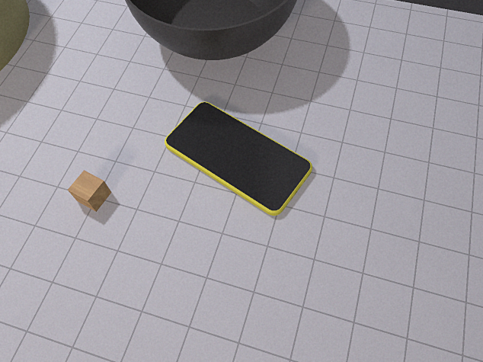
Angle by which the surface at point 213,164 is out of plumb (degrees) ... 90°
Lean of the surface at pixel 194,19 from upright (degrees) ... 90°
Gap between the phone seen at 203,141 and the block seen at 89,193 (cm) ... 7 cm
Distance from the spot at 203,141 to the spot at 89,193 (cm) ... 12 cm
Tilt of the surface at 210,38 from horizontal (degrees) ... 86°
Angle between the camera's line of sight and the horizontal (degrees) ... 62°
